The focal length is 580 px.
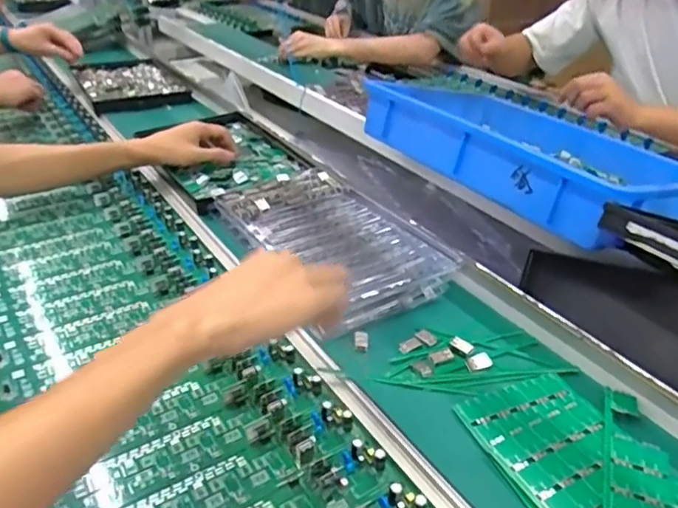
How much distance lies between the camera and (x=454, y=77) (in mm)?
1372

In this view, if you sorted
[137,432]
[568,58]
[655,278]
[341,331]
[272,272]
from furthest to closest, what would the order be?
[568,58] → [655,278] → [341,331] → [137,432] → [272,272]

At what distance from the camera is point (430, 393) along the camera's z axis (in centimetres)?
51.6

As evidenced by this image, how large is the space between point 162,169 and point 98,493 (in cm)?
52.1

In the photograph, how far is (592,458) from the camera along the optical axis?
0.449 metres

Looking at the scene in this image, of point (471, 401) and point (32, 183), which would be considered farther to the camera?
point (32, 183)

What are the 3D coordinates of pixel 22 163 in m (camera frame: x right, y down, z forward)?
(-0.416, -0.119, 0.763)

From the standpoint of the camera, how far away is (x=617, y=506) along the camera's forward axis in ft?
1.354

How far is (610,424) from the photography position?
477 millimetres

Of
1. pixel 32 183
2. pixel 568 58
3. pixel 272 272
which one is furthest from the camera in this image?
pixel 568 58

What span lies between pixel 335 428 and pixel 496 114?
67.0 centimetres

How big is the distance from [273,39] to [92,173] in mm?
1278

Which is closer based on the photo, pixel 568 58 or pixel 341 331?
pixel 341 331

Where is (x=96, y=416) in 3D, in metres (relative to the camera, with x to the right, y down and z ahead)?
(-0.138, 0.092, 0.330)

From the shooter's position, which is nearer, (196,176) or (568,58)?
(196,176)

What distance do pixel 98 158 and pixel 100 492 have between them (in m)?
0.506

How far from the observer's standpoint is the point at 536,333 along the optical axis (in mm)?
579

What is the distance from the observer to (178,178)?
841 mm

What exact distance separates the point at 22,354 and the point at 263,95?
1041mm

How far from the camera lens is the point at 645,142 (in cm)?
107.4

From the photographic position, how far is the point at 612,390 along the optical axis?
51.1cm

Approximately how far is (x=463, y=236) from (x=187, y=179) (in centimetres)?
43.1

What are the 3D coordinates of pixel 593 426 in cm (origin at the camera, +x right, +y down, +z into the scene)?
(20.9, 14.2, 47.7)
